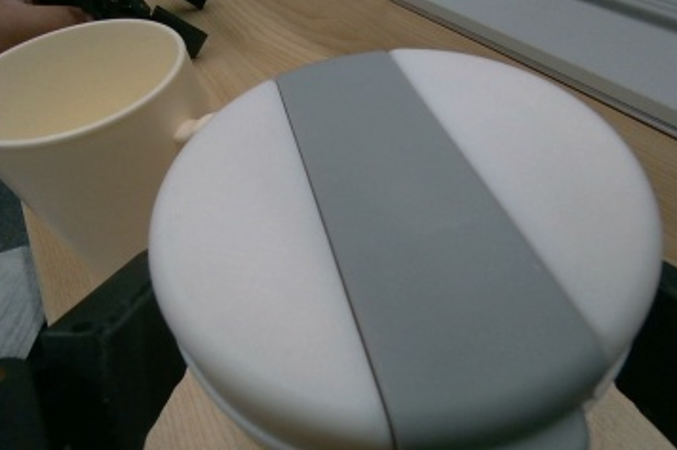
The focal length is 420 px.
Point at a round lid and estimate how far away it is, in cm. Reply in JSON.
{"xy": [406, 238], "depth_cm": 6.3}
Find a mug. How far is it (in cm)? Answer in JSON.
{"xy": [71, 112], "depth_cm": 17.6}
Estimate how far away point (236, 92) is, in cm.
29.6
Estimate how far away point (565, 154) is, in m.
0.07
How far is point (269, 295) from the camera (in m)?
0.06
